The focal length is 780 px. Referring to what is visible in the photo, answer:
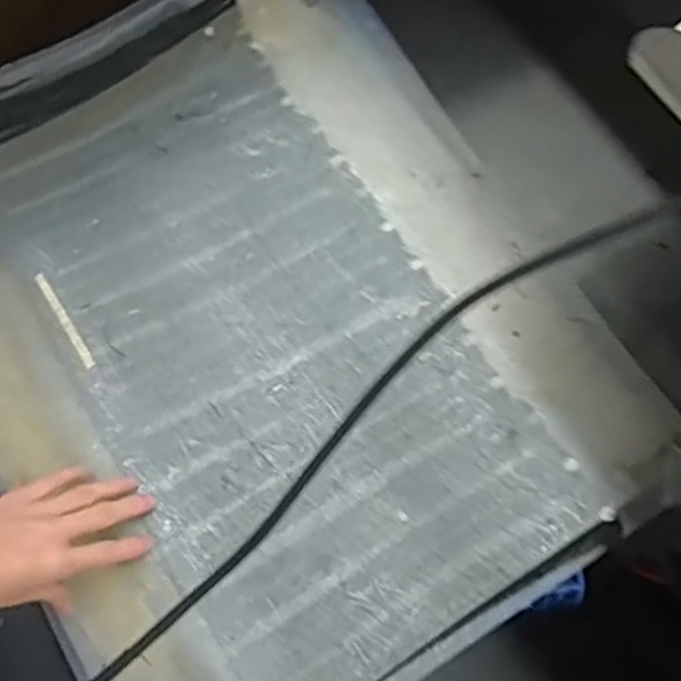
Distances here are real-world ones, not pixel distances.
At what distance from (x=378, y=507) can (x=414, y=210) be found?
0.248m

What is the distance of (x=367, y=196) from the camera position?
0.675 m

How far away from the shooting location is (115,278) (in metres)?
0.639

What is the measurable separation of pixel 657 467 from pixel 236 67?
1.600 ft

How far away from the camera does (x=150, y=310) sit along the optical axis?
25.08 inches

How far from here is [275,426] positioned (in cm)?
61.9

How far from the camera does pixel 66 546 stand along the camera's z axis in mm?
505

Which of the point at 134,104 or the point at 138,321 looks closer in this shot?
the point at 138,321

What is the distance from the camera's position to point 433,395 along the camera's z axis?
0.630 meters

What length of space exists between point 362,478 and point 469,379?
0.378ft

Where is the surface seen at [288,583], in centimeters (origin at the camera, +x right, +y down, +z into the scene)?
(-4.2, 18.0, 58.1)

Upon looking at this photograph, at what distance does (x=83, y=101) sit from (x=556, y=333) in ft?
1.536

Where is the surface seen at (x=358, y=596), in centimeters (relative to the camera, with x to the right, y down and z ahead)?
(0.9, 18.9, 58.7)

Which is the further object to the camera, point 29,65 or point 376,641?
point 29,65

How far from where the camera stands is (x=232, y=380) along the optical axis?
0.626 meters

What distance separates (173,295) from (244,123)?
17.5cm

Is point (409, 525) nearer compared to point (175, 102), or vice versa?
point (409, 525)

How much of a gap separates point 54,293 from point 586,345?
43.1 centimetres

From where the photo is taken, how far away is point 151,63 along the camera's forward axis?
0.715 m

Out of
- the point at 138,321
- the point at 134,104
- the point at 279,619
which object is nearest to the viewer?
the point at 279,619

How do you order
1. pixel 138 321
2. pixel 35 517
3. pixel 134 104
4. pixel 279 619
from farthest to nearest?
1. pixel 134 104
2. pixel 138 321
3. pixel 279 619
4. pixel 35 517

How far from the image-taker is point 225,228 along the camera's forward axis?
666 millimetres

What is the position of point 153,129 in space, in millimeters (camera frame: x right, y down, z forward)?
(-174, -194, 691)
